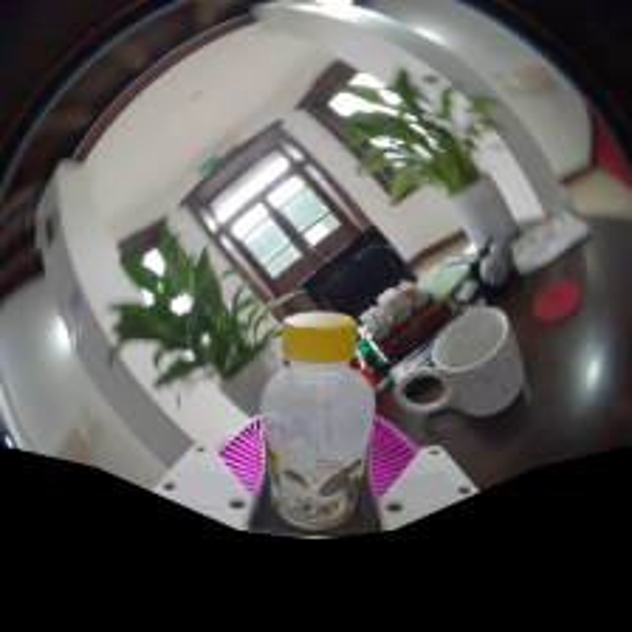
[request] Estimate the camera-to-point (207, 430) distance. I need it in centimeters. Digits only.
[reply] 111
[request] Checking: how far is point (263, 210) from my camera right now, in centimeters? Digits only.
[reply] 338
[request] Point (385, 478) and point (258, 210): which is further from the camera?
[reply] point (258, 210)
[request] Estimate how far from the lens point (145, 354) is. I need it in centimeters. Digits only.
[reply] 105
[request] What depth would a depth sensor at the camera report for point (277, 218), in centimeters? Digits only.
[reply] 341
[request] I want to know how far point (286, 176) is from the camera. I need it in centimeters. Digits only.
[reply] 323
